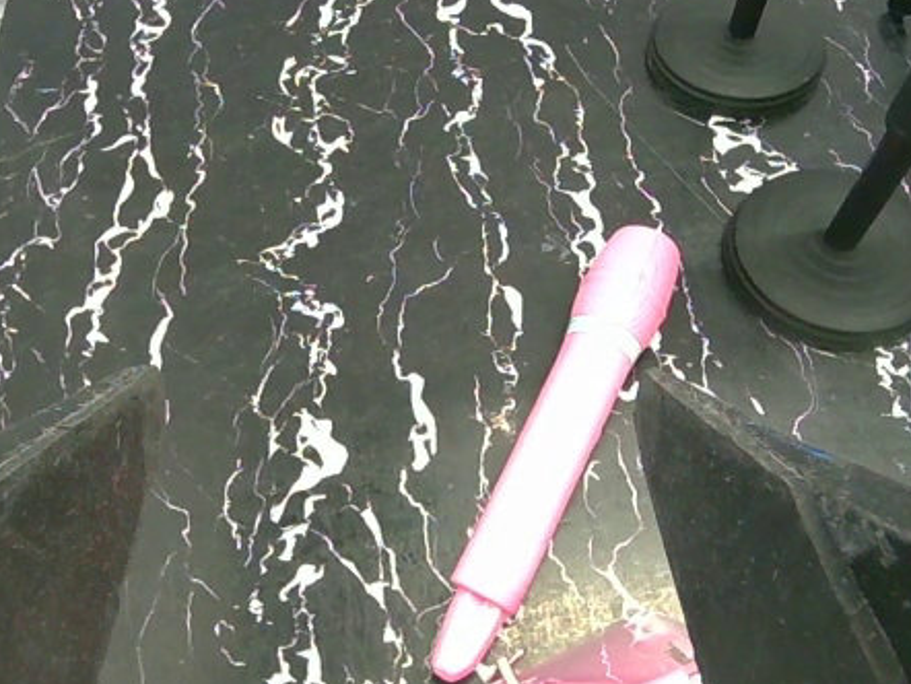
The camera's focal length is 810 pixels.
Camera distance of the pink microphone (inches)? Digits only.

15.5

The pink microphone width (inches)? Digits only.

1.2

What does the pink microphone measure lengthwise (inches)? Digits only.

9.1

